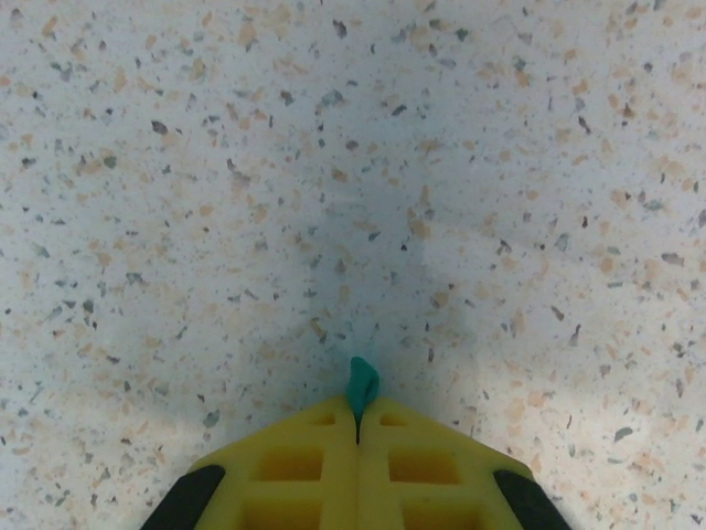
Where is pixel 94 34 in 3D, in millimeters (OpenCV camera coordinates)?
(-56, -50, 92)

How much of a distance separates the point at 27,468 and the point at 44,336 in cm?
3.1

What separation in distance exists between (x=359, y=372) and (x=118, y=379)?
2.13 inches

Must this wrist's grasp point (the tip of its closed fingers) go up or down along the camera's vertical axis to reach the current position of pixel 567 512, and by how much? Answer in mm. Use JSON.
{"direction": "down", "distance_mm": 22}

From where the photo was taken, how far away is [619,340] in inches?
3.70

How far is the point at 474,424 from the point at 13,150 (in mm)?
119

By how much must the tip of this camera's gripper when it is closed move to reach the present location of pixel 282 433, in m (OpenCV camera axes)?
(-0.013, -0.005, -0.020)

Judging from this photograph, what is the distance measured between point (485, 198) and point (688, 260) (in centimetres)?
4.7

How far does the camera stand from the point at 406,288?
9.4cm

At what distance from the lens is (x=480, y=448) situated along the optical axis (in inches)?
2.69

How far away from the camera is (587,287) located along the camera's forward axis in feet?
0.307

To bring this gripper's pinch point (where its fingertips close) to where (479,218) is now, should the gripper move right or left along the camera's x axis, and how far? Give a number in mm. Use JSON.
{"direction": "right", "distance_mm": 26}

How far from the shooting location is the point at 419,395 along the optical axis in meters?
0.095

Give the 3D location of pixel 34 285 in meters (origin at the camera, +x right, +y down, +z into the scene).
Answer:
(-0.071, 0.005, 0.095)

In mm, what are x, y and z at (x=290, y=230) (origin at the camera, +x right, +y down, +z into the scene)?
(-14, -7, 94)

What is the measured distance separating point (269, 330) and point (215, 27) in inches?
2.63

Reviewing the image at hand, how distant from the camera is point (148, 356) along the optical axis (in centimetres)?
9.5

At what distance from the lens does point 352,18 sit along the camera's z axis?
0.300 ft

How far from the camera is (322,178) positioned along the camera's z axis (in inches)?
3.67

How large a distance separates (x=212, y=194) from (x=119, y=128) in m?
0.025

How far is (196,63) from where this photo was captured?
0.092 m

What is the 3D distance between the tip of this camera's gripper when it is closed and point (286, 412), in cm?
1.6
